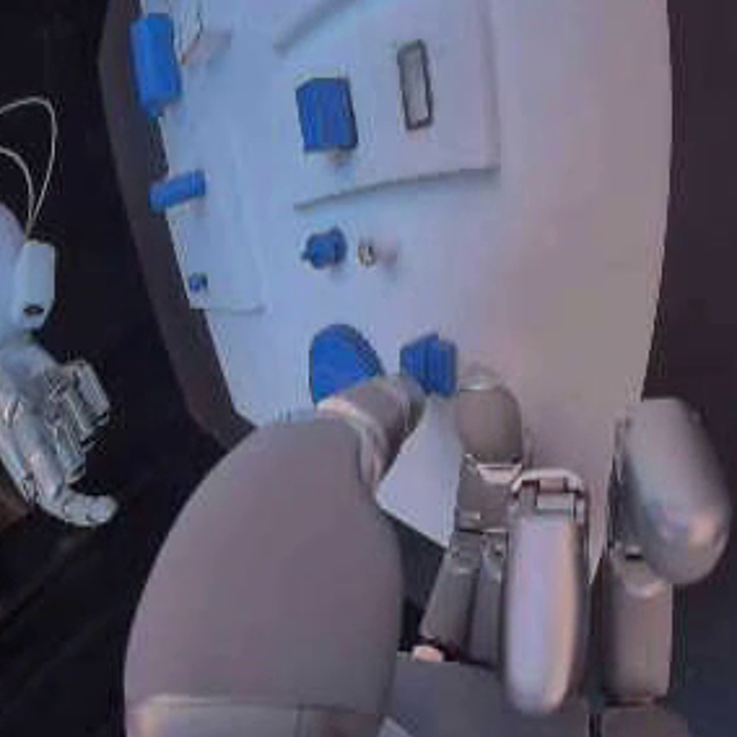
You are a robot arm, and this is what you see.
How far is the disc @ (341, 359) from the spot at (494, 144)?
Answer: 11.0 centimetres
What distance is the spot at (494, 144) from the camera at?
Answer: 10.2 centimetres
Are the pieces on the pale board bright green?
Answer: No, they're blue.
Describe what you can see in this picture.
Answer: A grey robotic hand reaches toward a pale board holding several blue pieces of different shapes, with another robotic hand off to the left against a dark background.
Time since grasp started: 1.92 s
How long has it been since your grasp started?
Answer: It has been 1.92 seconds since the grasp started.
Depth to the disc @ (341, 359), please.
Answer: 18.1 centimetres
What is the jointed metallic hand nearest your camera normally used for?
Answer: Grasping and handling objects
